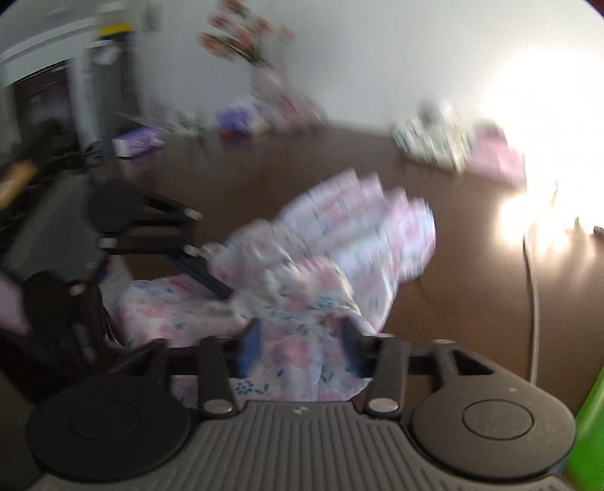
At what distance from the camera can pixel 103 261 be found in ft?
0.533

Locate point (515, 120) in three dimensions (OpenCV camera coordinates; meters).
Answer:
(0.570, -0.377, 0.533)

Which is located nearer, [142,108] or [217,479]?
[217,479]

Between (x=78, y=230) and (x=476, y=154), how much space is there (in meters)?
0.734

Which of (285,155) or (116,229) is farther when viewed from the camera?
(285,155)

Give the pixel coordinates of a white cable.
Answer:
(533,302)

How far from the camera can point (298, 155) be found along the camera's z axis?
1.975ft

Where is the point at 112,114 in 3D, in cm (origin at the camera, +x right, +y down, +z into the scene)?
(-210.3, -160.5, 228.9)

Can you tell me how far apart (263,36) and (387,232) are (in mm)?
1085

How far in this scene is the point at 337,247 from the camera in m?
0.196

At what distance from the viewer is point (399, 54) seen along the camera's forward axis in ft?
2.181

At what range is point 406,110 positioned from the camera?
76.3 cm

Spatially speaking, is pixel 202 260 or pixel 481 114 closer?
pixel 202 260

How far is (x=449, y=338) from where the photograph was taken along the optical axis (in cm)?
20.0

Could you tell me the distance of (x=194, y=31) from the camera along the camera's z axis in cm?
126.8

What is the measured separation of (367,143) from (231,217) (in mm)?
483

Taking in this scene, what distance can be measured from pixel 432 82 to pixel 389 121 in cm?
20.9

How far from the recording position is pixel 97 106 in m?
2.192
